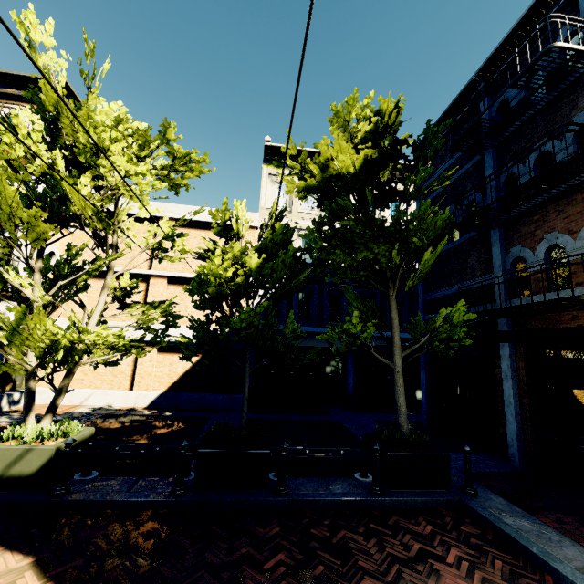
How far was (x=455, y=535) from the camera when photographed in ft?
15.1

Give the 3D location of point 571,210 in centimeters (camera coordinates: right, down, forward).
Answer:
(640, -187, 668)

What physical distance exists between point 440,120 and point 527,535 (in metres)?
12.9

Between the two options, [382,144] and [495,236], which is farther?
[495,236]

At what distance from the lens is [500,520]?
480 centimetres

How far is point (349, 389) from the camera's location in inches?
568

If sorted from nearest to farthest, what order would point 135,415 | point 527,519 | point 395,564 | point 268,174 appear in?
point 395,564 → point 527,519 → point 135,415 → point 268,174

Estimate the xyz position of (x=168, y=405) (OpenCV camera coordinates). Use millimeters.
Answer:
(-5048, 4638, 11922)

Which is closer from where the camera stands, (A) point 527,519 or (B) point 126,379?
(A) point 527,519

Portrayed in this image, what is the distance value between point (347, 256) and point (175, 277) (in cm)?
977

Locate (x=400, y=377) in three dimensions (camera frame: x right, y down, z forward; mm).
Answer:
(2388, 1884, 6449)

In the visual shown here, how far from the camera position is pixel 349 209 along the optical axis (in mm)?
6047

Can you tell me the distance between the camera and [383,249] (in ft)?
19.5

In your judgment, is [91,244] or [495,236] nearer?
[495,236]

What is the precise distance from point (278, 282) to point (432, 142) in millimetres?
4275

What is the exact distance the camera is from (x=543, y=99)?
7.51 meters

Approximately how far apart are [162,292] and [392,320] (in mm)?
10343

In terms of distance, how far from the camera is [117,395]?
11.7m

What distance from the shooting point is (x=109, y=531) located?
421cm

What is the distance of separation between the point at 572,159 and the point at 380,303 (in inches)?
415

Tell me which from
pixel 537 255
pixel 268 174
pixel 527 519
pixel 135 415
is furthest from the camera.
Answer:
pixel 268 174

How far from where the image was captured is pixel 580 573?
3.68 m

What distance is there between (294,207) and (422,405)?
1121 cm
